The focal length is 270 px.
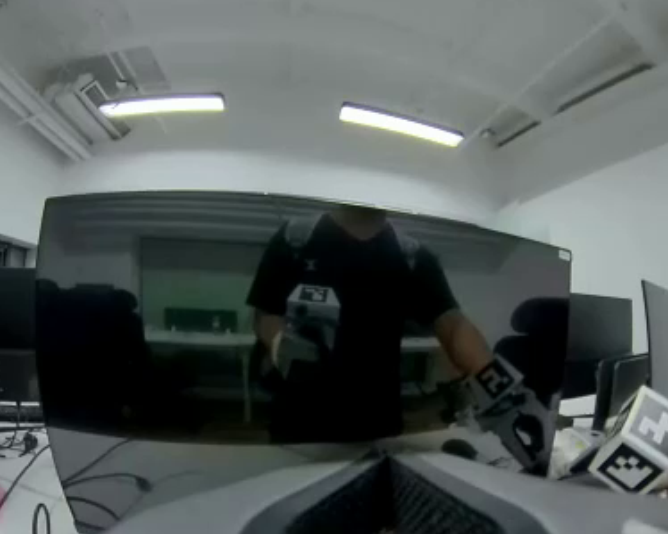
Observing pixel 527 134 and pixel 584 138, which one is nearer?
pixel 584 138

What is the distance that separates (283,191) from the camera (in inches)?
111.50

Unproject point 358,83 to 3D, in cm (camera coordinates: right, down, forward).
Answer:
(20.7, -204.7, 277.7)

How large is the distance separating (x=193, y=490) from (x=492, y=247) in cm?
39.4

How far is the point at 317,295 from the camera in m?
0.23

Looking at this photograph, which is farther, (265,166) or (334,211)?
(265,166)

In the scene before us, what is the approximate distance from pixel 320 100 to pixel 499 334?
11.395 feet

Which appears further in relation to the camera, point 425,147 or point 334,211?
point 425,147

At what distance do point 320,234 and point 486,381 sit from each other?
0.754 ft

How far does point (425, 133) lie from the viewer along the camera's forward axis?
2.35 meters

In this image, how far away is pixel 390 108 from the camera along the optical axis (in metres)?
3.10

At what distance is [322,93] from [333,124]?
0.40 m

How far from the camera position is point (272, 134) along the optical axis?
2.92m

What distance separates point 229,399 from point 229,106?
3498 mm

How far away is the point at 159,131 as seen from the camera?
108.77 inches

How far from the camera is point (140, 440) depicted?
194mm

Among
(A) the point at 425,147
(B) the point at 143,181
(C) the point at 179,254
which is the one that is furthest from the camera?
(A) the point at 425,147

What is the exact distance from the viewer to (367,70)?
2.59 metres

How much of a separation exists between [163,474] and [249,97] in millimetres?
3578

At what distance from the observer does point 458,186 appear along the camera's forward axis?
3175 millimetres

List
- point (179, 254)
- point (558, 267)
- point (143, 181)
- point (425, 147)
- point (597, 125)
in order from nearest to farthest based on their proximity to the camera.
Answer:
point (179, 254), point (558, 267), point (597, 125), point (143, 181), point (425, 147)

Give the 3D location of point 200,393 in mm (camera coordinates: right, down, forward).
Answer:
(-120, 106, 210)

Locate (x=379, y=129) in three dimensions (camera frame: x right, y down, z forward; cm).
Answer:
(50.2, -166.7, 311.7)
